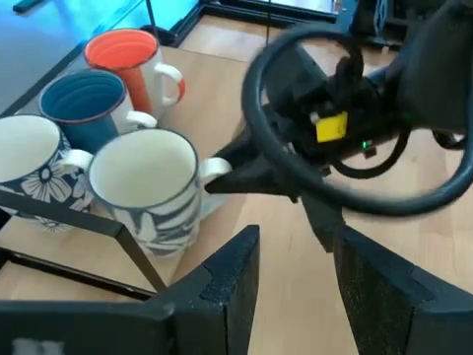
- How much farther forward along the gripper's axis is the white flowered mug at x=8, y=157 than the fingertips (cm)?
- 18.6 cm
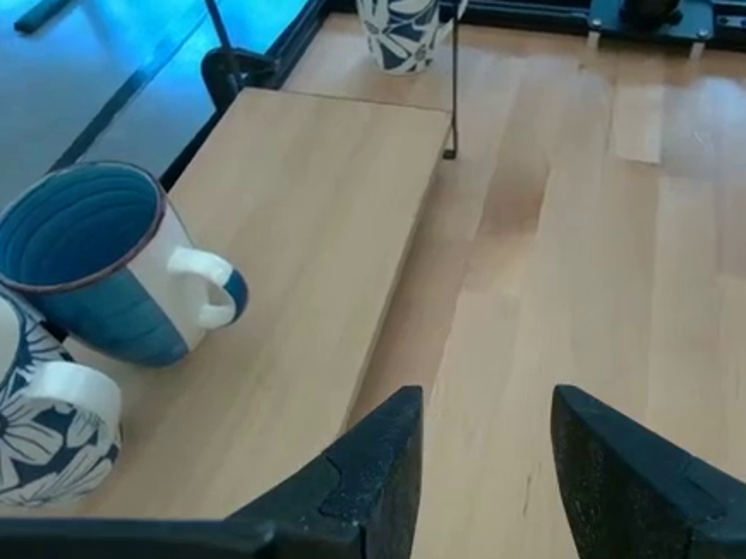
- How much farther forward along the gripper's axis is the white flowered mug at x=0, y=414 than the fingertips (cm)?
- 9.9 cm
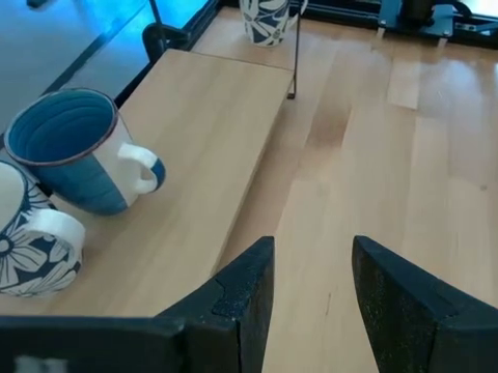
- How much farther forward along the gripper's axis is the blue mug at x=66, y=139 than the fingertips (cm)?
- 20.9 cm
